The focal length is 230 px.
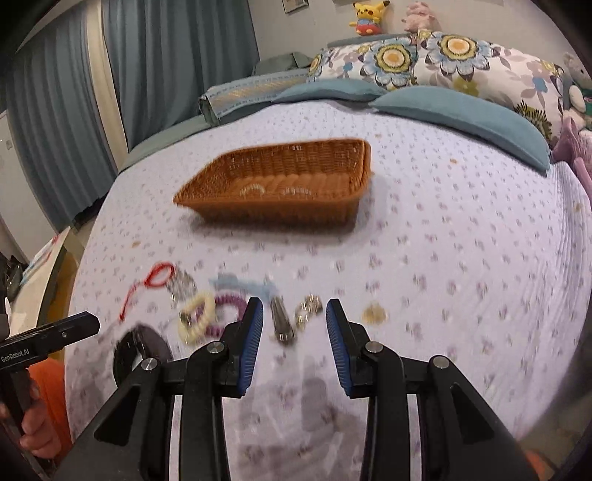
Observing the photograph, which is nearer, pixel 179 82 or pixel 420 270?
pixel 420 270

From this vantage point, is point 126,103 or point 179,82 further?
point 179,82

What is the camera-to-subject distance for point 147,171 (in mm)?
685

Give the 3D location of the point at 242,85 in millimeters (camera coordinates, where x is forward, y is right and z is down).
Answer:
(1033, -296, -915)

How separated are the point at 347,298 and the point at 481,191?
1.131ft

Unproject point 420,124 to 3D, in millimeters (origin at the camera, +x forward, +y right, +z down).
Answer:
(544, 381, -371)

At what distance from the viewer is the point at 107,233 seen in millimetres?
391

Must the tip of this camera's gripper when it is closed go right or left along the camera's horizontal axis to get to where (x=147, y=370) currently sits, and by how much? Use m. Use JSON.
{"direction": "left", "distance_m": 0.052}

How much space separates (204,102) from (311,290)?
5.042ft

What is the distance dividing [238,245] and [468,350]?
11.07 inches

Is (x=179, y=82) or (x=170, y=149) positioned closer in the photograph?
(x=170, y=149)

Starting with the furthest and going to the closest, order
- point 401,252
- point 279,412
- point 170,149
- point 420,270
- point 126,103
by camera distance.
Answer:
point 126,103 > point 170,149 > point 401,252 > point 420,270 > point 279,412

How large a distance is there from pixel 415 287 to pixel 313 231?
14.1 cm

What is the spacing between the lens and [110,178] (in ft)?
5.274

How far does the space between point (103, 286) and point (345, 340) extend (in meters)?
0.368

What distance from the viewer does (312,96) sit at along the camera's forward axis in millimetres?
864

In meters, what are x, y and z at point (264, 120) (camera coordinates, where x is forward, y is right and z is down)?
(0.858, -0.131, -0.536)

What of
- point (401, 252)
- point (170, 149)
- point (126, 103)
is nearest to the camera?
point (401, 252)

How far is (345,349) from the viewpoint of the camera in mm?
79

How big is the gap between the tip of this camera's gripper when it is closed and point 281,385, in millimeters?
69

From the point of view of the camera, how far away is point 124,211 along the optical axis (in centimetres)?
45.2

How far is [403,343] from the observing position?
0.501 feet

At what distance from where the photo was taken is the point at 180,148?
82.9cm

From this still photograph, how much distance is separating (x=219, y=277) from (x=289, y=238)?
0.318ft

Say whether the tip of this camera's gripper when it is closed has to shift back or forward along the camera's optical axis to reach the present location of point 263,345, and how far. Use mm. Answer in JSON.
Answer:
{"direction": "forward", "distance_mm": 47}

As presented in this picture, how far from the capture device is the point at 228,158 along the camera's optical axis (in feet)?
1.375

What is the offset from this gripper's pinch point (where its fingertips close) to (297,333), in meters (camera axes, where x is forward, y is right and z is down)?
(0.053, 0.001, 0.036)
